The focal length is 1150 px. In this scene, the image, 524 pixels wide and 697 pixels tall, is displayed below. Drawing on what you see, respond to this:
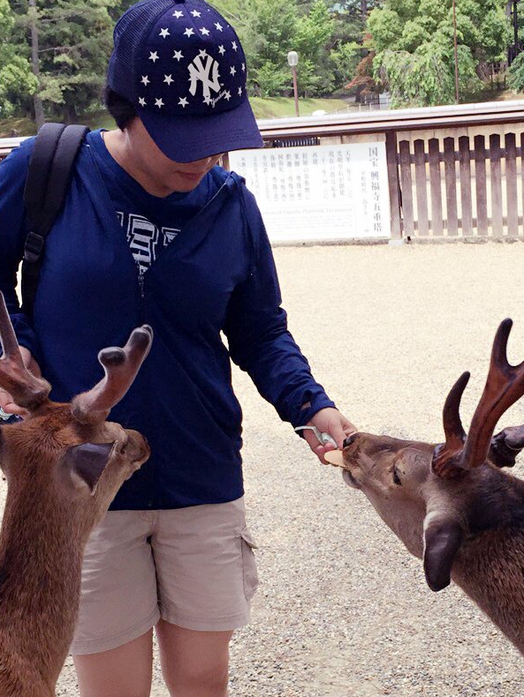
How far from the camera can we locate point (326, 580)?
4.78 meters

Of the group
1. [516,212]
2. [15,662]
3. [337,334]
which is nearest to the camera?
[15,662]

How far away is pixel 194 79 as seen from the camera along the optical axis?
2.48m

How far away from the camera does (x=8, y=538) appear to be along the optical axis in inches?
95.9

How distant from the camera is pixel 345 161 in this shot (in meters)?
14.1

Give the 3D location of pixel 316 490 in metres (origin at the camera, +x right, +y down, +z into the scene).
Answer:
(0.28, 0.75, 6.00)

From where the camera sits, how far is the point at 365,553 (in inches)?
200

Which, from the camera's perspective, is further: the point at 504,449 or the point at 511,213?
the point at 511,213

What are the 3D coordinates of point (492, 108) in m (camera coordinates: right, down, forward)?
(2.59, -2.67, 13.11)

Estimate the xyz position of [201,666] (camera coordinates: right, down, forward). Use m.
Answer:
(-0.15, 0.76, 2.73)

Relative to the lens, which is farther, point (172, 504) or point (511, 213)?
point (511, 213)

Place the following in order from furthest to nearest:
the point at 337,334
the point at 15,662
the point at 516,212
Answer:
the point at 516,212, the point at 337,334, the point at 15,662

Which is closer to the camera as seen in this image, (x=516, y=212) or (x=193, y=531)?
(x=193, y=531)

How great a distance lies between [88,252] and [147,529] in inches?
25.0

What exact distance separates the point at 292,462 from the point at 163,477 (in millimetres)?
3966

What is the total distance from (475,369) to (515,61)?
3190 cm

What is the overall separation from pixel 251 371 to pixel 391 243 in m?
11.2

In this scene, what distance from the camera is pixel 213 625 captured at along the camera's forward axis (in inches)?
106

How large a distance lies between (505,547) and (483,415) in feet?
0.95

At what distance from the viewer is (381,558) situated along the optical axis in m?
5.00

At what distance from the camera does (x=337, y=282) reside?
12.1m

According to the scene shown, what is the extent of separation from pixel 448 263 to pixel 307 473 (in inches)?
260

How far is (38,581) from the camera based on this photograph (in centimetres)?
241
